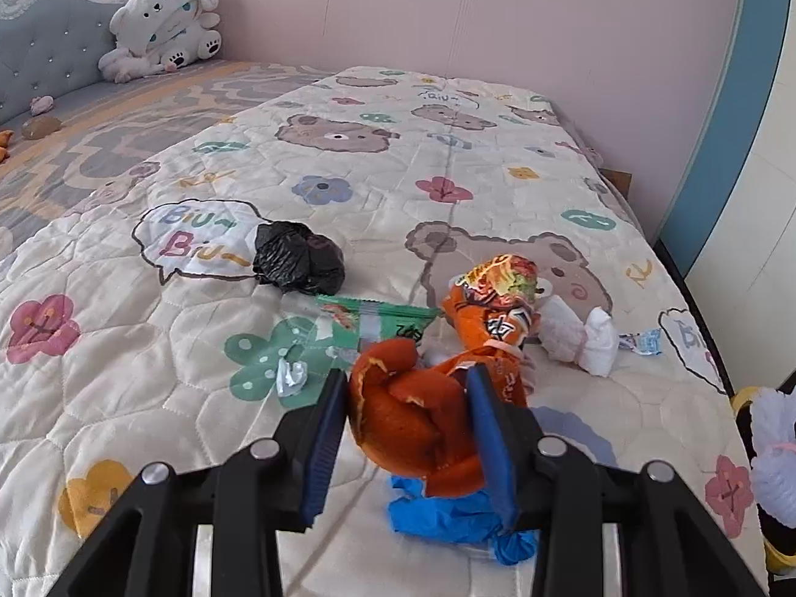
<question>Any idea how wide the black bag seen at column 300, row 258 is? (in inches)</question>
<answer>Roughly 3.0 inches</answer>
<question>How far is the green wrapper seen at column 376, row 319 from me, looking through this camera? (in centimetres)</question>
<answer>Roughly 23.0 centimetres</answer>
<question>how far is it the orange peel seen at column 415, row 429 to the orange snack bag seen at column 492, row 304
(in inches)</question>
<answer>Roughly 6.6 inches</answer>
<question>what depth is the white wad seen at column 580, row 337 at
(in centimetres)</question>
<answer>Roughly 28.7 centimetres</answer>
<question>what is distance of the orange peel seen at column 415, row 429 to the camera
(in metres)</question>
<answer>Roughly 0.104 metres</answer>
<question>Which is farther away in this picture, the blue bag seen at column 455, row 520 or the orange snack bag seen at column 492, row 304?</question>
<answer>The orange snack bag</answer>
